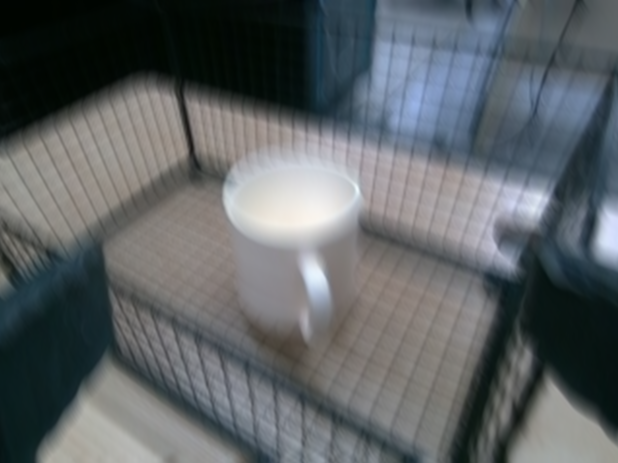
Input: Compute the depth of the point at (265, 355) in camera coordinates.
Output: 27.3cm
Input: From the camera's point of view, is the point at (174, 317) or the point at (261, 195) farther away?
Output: the point at (261, 195)
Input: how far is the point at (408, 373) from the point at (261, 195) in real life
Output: 14.9cm
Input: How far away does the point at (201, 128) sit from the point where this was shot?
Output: 50.6cm
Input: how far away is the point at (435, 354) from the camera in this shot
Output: 27.7cm
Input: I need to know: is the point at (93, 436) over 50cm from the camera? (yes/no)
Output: no
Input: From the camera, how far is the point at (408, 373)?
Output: 26.7cm
